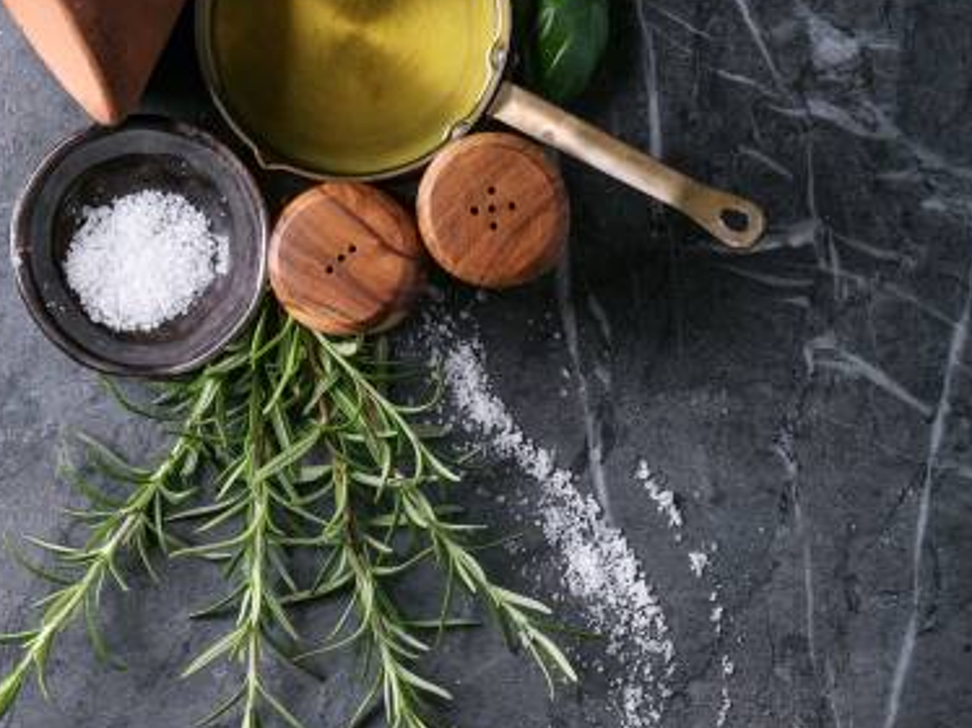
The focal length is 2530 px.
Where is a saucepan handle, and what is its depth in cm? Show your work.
Pixel: (632, 167)
Opposite edges: (497, 97), (760, 235)
Apparent size = √((760 − 497)² + (235 − 97)²) = 297 px
Physical size ≈ 8.8 cm
Distance from the camera = focal length × physical size / apparent size = 2530 × 8.8 / 297 = 75.0 cm
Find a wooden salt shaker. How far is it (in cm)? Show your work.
Pixel: (346, 258)
Opposite edges: (279, 217), (411, 302)
Apparent size = √((411 − 279)² + (302 − 217)²) = 157 px
Physical size ≈ 4.7 cm
Distance from the camera = focal length × physical size / apparent size = 2530 × 4.7 / 157 = 75.7 cm
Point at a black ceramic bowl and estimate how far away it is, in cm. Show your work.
Pixel: (126, 175)
Opposite edges: (84, 131), (201, 365)
Apparent size = √((201 − 84)² + (365 − 131)²) = 262 px
Physical size ≈ 8.0 cm
Distance from the camera = focal length × physical size / apparent size = 2530 × 8.0 / 262 = 77.3 cm
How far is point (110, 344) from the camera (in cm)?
77.2
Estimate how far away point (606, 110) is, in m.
0.799
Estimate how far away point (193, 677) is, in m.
0.800
